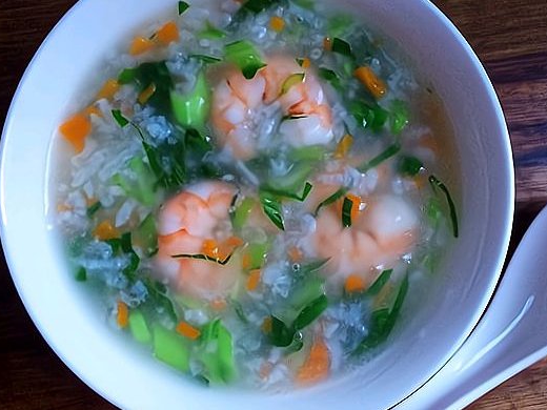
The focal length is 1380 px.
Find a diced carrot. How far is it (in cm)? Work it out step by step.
Pixel: (315, 364)
Opposite edges: (306, 384), (323, 340)
Apparent size = √((323 − 306)² + (384 − 340)²) = 47 px
Physical size ≈ 1.5 cm
Distance from the camera = focal length × physical size / apparent size = 1380 × 1.5 / 47 = 44.0 cm
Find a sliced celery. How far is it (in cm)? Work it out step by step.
Pixel: (191, 104)
Opposite edges: (183, 125), (203, 75)
Apparent size = √((203 − 183)² + (125 − 75)²) = 54 px
Physical size ≈ 1.7 cm
Distance from the camera = focal length × physical size / apparent size = 1380 × 1.7 / 54 = 43.4 cm
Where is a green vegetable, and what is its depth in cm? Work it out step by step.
Pixel: (384, 321)
Opposite edges: (360, 352), (407, 277)
Apparent size = √((407 − 360)² + (352 − 277)²) = 89 px
Physical size ≈ 2.8 cm
Distance from the camera = focal length × physical size / apparent size = 1380 × 2.8 / 89 = 43.4 cm
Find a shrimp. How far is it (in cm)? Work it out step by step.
Pixel: (264, 103)
Opposite edges: (211, 111), (327, 104)
Apparent size = √((327 − 211)² + (111 − 104)²) = 116 px
Physical size ≈ 3.6 cm
Distance from the camera = focal length × physical size / apparent size = 1380 × 3.6 / 116 = 42.8 cm
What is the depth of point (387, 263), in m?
0.432
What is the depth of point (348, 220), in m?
0.426
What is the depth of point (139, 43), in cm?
42.9
